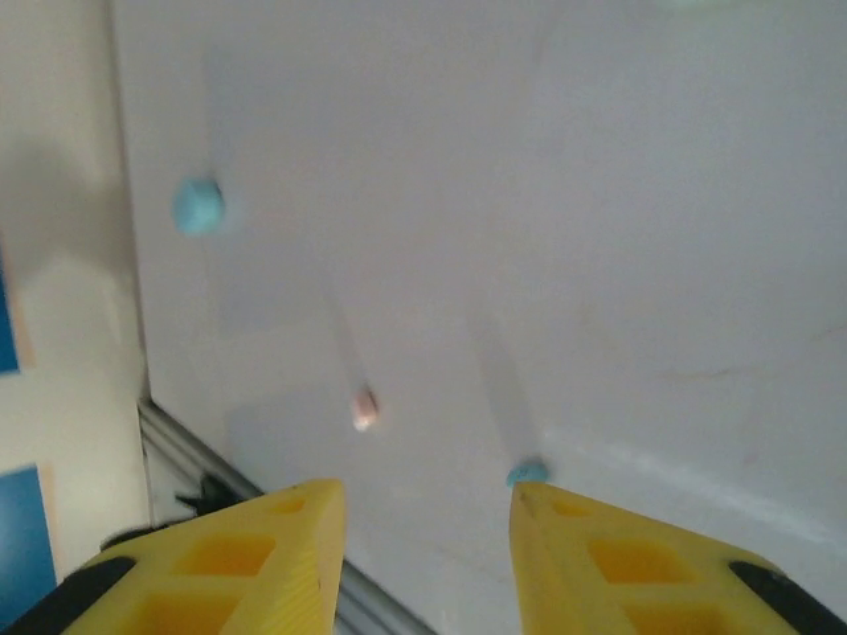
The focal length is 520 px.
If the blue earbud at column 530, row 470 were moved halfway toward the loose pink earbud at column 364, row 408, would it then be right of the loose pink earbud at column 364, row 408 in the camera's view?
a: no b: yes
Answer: b
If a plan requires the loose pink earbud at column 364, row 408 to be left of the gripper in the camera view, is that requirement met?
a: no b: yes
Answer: b
